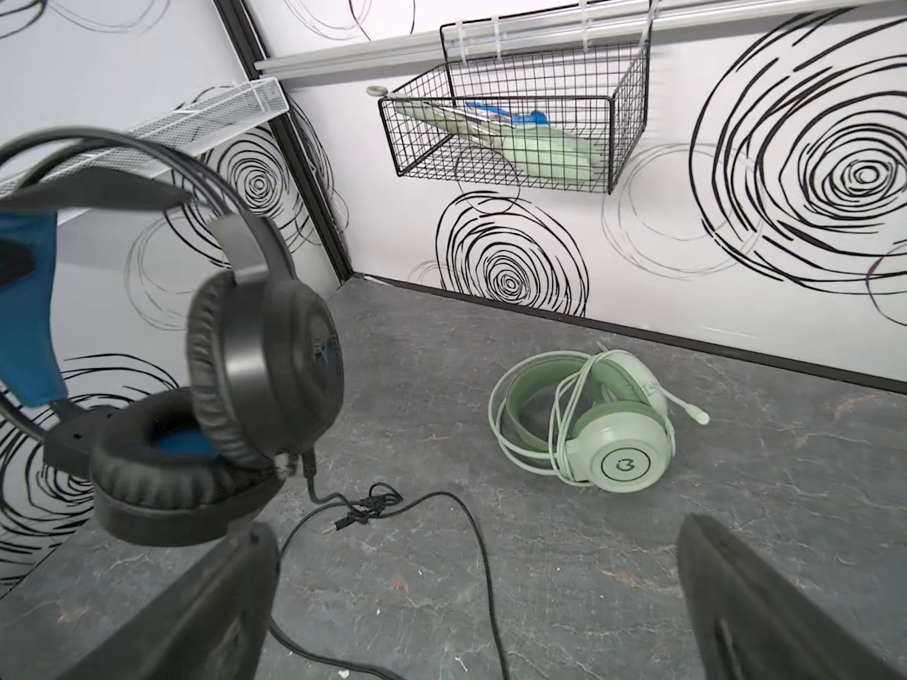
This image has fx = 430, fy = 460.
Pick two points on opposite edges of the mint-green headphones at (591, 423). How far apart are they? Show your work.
Physical size: about 21.2 cm
Edges: (518, 364), (658, 477)
Apparent size = sqrt((658 - 518)^2 + (477 - 364)^2) = 180 px
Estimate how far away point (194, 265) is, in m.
0.756
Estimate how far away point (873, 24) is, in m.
0.391
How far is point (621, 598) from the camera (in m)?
0.418
